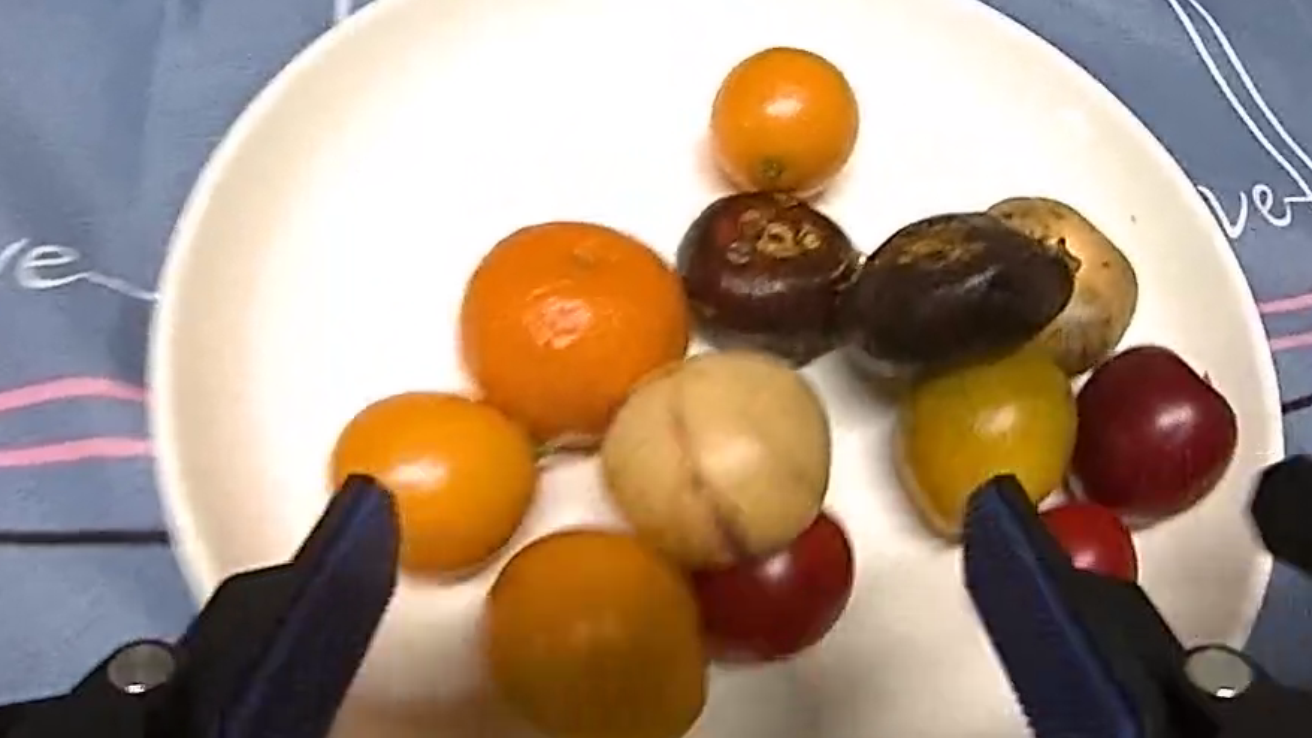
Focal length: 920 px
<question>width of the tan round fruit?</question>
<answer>0.038 m.</answer>
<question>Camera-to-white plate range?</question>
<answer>0.232 m.</answer>
